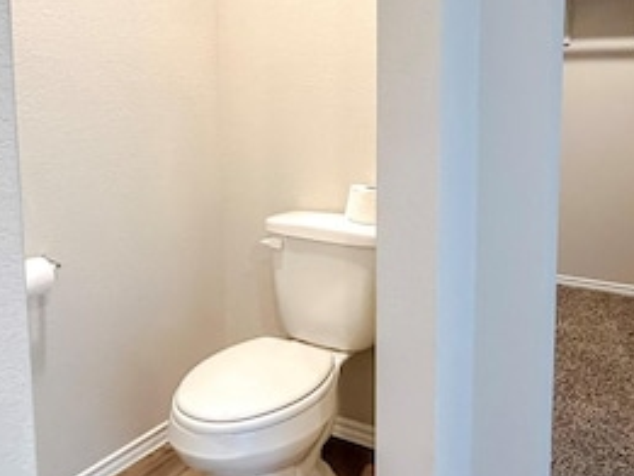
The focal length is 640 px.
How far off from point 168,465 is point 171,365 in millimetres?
289

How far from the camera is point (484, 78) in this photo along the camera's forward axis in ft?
3.66

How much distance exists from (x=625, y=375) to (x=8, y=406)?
2549 millimetres

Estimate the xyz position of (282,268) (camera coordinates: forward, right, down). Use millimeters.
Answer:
(1915, -97, 74)

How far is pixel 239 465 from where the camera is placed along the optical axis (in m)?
1.52

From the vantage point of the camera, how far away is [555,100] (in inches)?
42.6

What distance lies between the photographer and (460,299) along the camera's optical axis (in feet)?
3.85

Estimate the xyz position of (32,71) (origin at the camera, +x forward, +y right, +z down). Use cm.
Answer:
(158, -71, -43)

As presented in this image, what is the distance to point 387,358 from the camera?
3.82 feet

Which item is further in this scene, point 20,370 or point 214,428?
point 214,428

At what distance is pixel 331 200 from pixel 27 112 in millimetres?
882

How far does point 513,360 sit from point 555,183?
34 cm

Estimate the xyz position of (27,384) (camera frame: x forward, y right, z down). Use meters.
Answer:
(0.59, -0.25, 0.12)

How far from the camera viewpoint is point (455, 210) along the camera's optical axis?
3.62ft

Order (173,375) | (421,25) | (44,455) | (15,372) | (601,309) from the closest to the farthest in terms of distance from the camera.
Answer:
(15,372), (421,25), (44,455), (173,375), (601,309)

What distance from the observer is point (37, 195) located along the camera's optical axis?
1.65 meters

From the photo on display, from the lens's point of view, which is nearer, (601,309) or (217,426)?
(217,426)

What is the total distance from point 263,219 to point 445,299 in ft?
3.62

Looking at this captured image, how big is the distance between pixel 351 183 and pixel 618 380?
145 centimetres

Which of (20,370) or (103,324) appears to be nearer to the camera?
(20,370)

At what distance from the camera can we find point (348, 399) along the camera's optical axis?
84.0 inches

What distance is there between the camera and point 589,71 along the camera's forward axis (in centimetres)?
329

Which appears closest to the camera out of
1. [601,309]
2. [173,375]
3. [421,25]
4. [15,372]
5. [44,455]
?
[15,372]
